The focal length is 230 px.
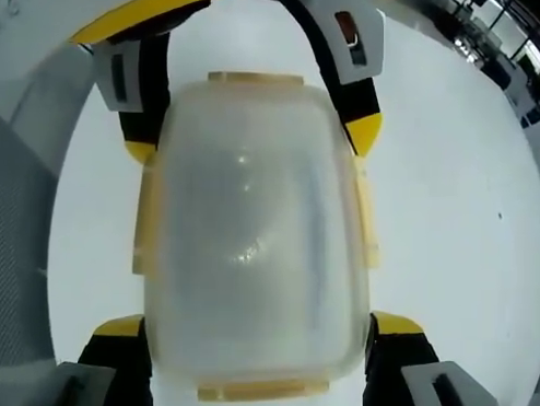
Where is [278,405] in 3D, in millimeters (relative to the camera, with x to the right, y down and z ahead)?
(10, 165, 136)

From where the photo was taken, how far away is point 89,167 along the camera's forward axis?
0.566ft

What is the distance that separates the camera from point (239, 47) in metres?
0.244

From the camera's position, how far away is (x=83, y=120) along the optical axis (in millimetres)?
187

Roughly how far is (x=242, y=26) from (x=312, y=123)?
235mm

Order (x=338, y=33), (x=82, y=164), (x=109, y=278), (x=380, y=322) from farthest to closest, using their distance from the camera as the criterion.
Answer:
(x=82, y=164) → (x=109, y=278) → (x=380, y=322) → (x=338, y=33)

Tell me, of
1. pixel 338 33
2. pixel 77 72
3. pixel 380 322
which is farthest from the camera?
pixel 77 72

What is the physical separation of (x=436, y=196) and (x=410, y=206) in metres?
0.051

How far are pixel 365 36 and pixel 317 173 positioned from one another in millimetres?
98

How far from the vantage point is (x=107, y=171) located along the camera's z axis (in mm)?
175

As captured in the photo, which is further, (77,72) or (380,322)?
(77,72)

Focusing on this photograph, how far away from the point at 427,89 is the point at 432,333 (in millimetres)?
357

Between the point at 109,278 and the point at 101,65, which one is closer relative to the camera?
the point at 101,65

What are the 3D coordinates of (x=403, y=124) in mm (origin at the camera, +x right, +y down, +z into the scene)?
(168, -98, 243)

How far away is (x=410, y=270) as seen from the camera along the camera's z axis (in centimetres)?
18.6

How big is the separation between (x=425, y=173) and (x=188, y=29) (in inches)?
14.51

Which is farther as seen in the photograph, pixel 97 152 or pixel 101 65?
pixel 97 152

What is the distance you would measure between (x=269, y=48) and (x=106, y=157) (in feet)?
0.756

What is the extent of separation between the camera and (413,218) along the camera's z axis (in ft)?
0.667

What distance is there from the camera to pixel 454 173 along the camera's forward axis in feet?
0.773

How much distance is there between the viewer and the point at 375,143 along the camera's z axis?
0.223 meters

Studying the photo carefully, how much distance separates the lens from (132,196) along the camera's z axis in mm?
172

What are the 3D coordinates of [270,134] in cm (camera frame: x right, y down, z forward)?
(0.1, -4.7, 15.5)
